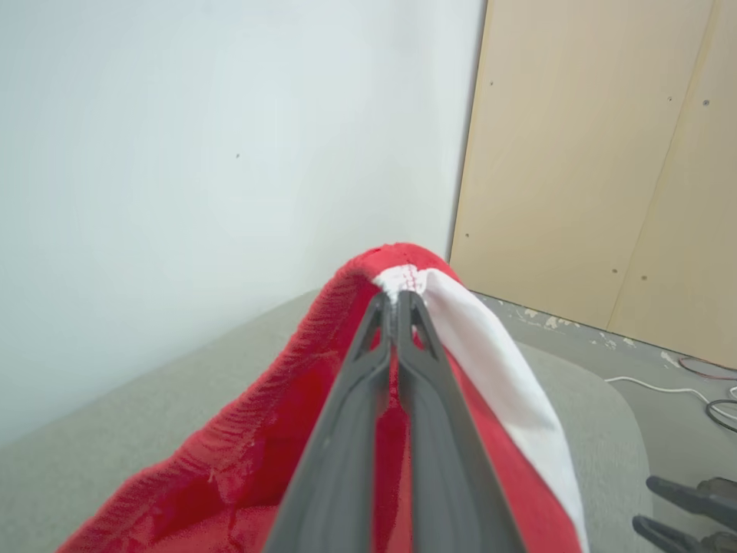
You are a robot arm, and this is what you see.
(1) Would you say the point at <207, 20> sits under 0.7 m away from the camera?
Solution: Yes
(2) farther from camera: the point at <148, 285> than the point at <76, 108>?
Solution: Yes
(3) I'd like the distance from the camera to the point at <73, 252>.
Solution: Approximately 0.462 m
